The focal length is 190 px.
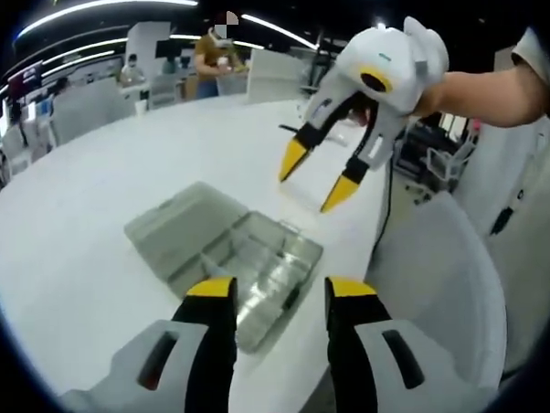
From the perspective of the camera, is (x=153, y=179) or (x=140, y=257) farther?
(x=153, y=179)

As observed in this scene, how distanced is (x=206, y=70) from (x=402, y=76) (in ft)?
4.941

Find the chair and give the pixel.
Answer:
(442, 275)

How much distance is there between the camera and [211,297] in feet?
0.276

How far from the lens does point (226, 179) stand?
1.357 feet

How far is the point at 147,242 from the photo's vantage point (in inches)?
8.65

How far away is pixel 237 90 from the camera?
4.392 feet

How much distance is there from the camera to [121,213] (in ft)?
0.927

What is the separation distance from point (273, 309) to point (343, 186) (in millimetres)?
140

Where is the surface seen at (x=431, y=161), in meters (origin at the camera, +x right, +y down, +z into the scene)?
(2.057, -0.558, 1.880)

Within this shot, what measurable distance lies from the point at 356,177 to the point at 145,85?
10.096 ft

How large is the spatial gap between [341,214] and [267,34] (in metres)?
4.828

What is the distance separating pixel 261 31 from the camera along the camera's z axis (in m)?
3.047

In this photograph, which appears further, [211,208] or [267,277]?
[211,208]

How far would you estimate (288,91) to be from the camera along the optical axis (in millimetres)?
1411

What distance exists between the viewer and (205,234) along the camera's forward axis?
258mm

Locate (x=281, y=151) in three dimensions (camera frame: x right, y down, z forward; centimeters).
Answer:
(2.1, -16.8, 57.4)

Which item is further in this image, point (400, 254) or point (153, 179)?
point (153, 179)
